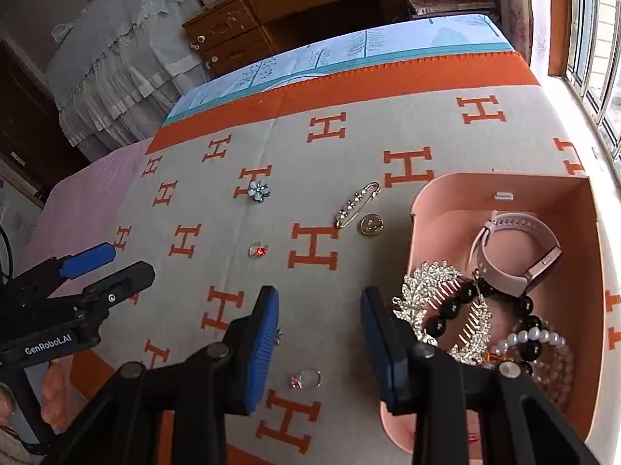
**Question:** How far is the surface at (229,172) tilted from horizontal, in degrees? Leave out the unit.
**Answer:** 0

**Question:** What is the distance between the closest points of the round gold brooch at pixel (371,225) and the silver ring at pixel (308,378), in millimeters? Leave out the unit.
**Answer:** 114

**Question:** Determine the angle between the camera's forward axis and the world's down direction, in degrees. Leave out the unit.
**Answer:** 37

